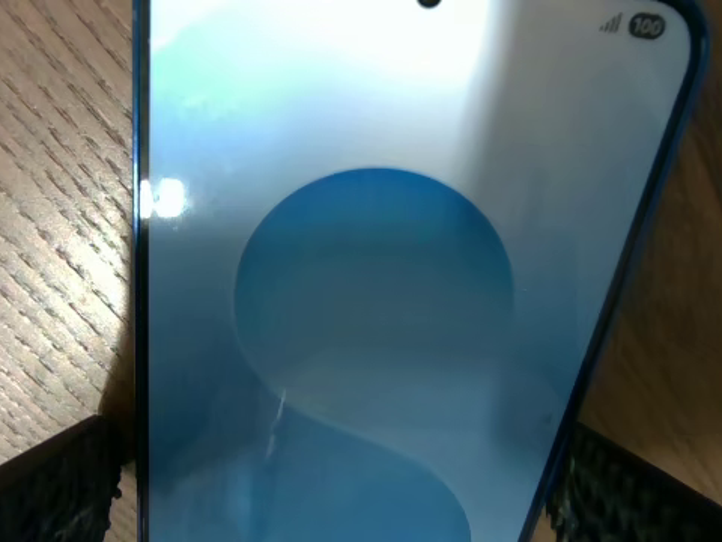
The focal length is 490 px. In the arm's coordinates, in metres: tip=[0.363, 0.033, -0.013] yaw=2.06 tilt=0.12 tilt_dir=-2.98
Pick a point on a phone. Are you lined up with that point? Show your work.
Phone: pixel (405, 151)
Spot straight below the gripper: (332, 444)
Offset right in the picture ≈ 0.010 m
Offset up in the picture ≈ 0.056 m
Picture right, in the arm's axes = (cos(yaw), sin(yaw)) = (cos(2.06), sin(2.06)) = (-0.470, 0.883)
Picture up, in the arm's axes = (-sin(yaw), cos(yaw)) = (-0.883, -0.470)
Move = offset right × picture right + offset up × picture up = 0.010 × (-0.470, 0.883) + 0.056 × (-0.883, -0.470) = (-0.054, -0.017) m
Goal = tip + move = (0.363, 0.033) + (-0.054, -0.017) = (0.309, 0.016) m
Length of the move = √((-0.054)² + (-0.017)²) = 0.057 m
Lined up (within 0.02 m)? 0.057 ≥ 0.02, so no
